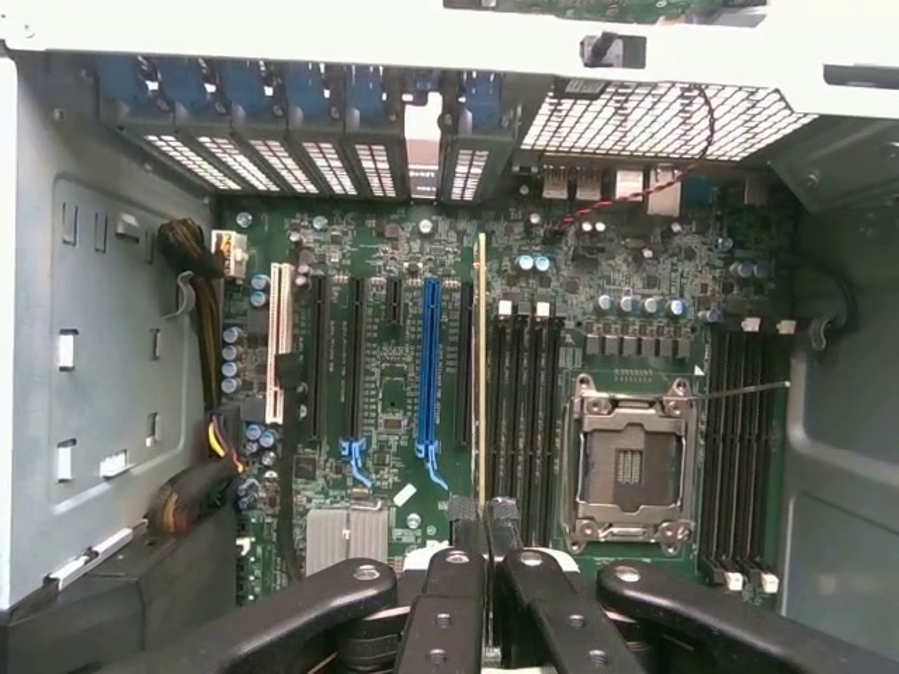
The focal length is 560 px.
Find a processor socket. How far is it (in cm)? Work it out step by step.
Location: (628, 457)
Opposite edges: (625, 540), (631, 394)
Span in pixels = sqrt((631 - 625)^2 + (540 - 394)^2) = 146 px
Physical span ≈ 8.3 cm
Distance = focal length * physical span / span in pixels = 560 * 8.3 / 146 = 31.8 cm
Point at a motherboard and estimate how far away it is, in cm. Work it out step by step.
Location: (625, 316)
Opposite edges: (225, 395), (782, 393)
Span in pixels = sqrt((782 - 225)^2 + (395 - 393)^2) = 557 px
Physical span ≈ 31.7 cm
Distance = focal length * physical span / span in pixels = 560 * 31.7 / 557 = 31.9 cm
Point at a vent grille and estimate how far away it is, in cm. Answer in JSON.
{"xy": [632, 118], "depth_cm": 22.8}
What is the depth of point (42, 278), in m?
0.174
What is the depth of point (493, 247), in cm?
31.1
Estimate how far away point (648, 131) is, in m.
0.241
